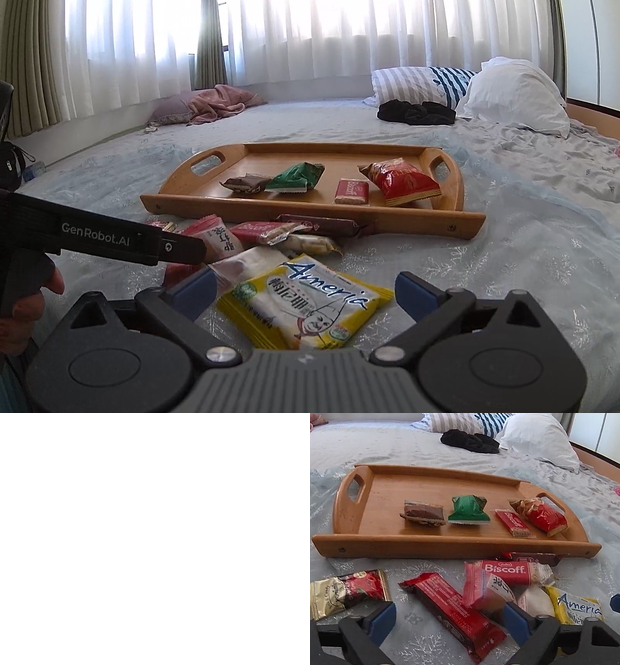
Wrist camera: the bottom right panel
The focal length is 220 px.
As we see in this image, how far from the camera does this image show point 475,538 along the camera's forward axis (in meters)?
0.235

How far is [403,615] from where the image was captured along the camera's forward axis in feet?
0.539

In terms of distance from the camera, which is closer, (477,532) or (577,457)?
(477,532)

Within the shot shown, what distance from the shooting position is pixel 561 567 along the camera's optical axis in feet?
0.867

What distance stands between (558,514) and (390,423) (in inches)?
53.09

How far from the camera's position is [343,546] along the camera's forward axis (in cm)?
19.5

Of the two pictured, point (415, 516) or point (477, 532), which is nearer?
point (415, 516)

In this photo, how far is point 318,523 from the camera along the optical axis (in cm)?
23.8

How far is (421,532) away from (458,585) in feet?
0.290

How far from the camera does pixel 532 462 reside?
867 mm

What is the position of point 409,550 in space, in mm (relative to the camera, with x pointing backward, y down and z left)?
(-218, 11, 56)

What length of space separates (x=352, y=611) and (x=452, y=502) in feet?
0.772

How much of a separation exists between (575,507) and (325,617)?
49.9cm

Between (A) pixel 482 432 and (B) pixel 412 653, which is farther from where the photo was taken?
(A) pixel 482 432

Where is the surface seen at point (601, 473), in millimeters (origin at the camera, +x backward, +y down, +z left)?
(-1317, -465, -963)

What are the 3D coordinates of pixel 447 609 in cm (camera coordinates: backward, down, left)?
(-16.1, 5.3, 1.3)

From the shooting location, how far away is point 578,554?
291 millimetres

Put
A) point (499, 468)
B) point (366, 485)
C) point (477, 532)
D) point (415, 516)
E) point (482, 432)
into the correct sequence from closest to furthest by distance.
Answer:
point (415, 516) < point (477, 532) < point (366, 485) < point (499, 468) < point (482, 432)

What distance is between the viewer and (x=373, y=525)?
0.252 m

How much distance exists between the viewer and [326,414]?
4.133 ft

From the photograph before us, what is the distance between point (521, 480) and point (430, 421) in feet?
2.815

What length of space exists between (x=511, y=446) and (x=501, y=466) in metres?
0.494

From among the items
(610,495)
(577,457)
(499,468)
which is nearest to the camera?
(499,468)
